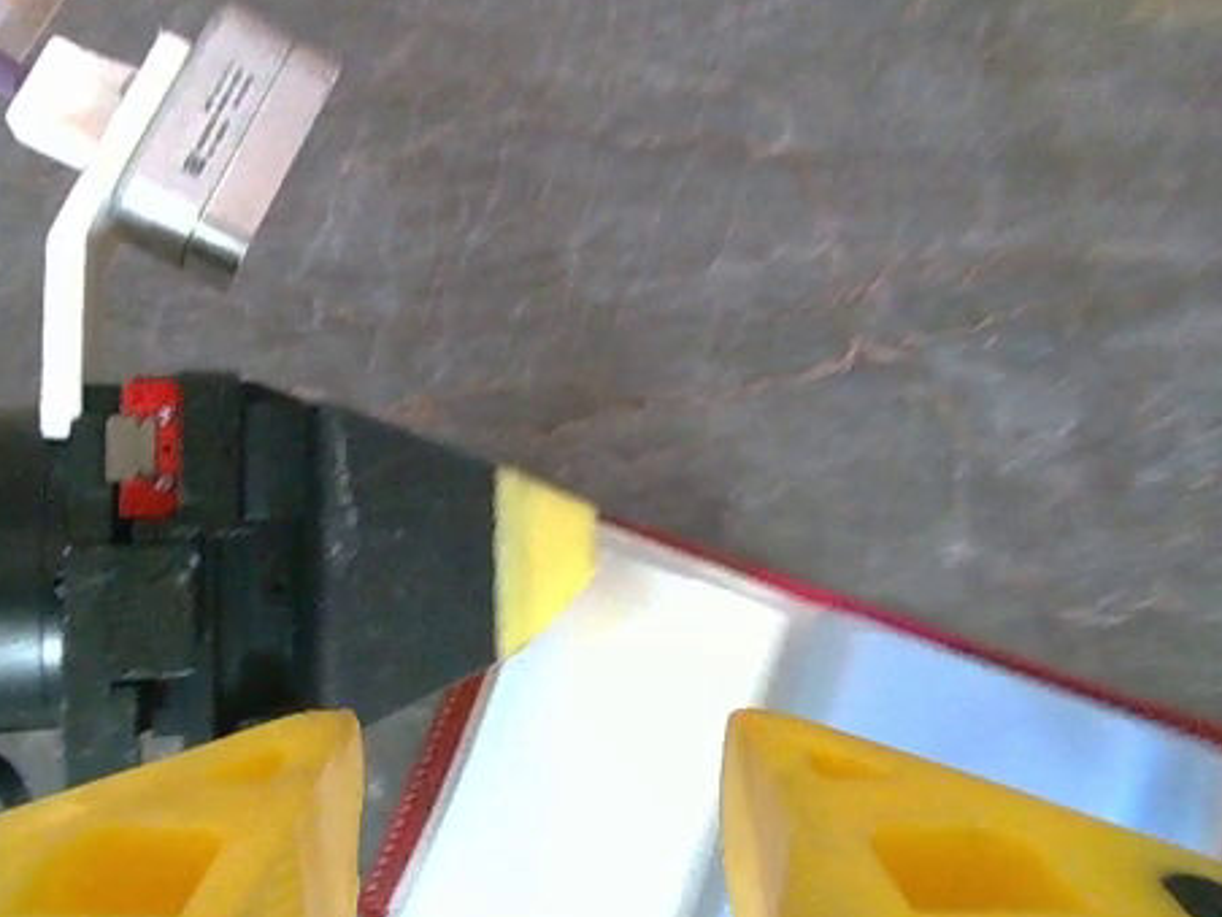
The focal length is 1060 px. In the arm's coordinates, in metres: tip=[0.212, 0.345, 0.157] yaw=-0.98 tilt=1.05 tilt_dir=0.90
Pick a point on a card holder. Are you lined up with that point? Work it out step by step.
Card holder: pixel (961, 726)
Going straight down, the gripper lands at: (887, 867)
Error right in the image ≈ 0.018 m
Error up in the image ≈ 0.024 m
Image right, in the arm's axes = (cos(yaw), sin(yaw)) = (cos(-0.98), sin(-0.98)) = (0.557, -0.830)
Image up, in the arm's axes = (-sin(yaw), cos(yaw)) = (0.830, 0.557)
Move = error right × image right + error up × image up = 0.018 × (0.557, -0.830) + 0.024 × (0.830, 0.557) = (0.030, -0.002) m
New position = tip + move = (0.212, 0.345) + (0.030, -0.002) = (0.242, 0.343) m
Length of the move = √(0.030² + (-0.002)²) = 0.030 m
Lined up (within 0.02 m)? 0.030 ≥ 0.02, so no
